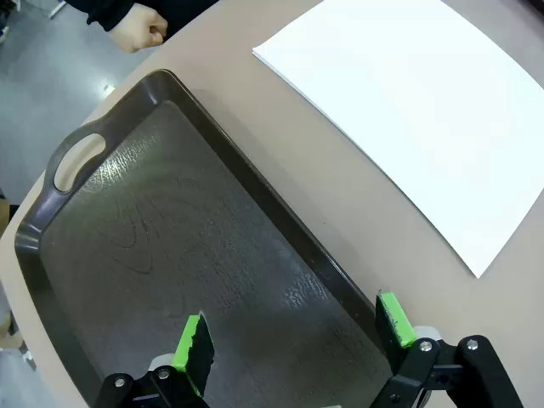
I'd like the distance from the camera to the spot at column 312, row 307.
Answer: The depth is 8.5 in.
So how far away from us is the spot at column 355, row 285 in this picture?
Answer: 8.3 in, roughly.
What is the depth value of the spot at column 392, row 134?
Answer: I'd say 9.2 in.
